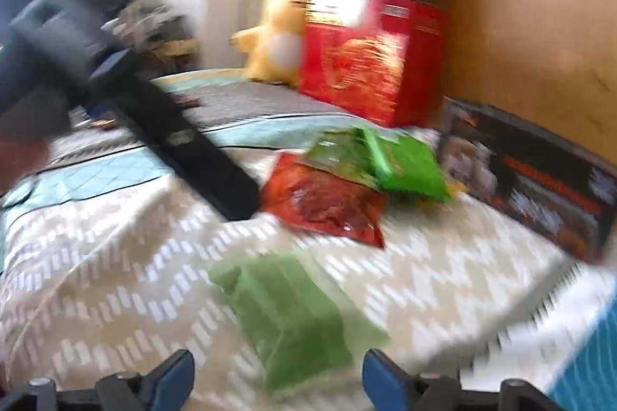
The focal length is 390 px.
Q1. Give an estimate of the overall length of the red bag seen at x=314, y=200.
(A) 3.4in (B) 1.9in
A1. (A) 3.4in

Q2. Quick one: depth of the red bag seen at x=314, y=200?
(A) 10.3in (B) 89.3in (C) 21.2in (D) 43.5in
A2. (A) 10.3in

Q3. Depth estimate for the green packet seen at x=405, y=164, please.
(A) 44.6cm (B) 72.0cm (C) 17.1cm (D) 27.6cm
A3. (D) 27.6cm

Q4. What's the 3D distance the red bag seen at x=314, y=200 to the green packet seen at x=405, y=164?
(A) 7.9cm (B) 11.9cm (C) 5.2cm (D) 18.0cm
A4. (A) 7.9cm

